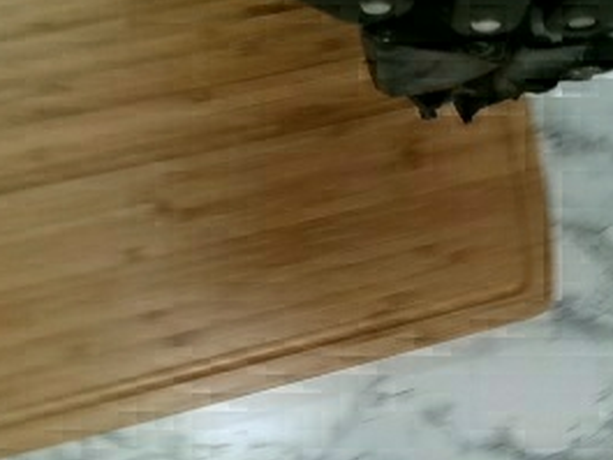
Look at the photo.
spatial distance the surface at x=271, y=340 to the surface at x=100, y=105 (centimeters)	16.1
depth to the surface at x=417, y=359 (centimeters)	40.6
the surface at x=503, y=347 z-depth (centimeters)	41.4
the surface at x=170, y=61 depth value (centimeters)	40.8
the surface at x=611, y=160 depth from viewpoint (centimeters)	43.9
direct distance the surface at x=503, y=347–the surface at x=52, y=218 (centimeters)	26.3
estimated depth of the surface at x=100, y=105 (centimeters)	40.0
